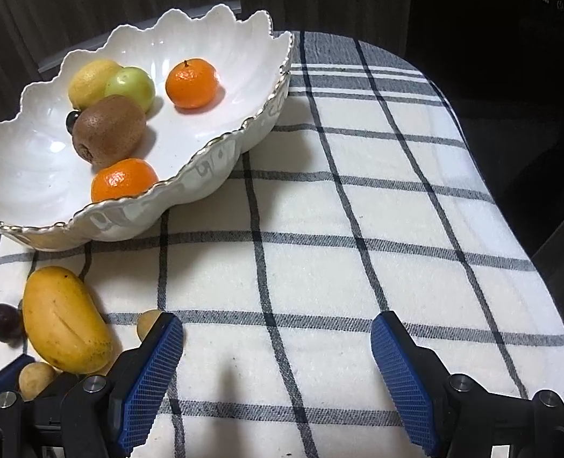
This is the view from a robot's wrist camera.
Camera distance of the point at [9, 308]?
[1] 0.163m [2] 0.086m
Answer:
[1] 0.163m
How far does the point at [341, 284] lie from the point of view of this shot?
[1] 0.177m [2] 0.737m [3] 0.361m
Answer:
[1] 0.177m
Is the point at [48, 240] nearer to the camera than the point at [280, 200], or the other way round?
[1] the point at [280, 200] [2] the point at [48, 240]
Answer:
[2] the point at [48, 240]
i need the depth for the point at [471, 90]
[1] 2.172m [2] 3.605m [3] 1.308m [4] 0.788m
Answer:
[4] 0.788m
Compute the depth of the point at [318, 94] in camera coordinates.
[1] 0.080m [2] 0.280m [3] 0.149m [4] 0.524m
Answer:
[2] 0.280m
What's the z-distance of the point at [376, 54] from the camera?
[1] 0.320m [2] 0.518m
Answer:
[1] 0.320m
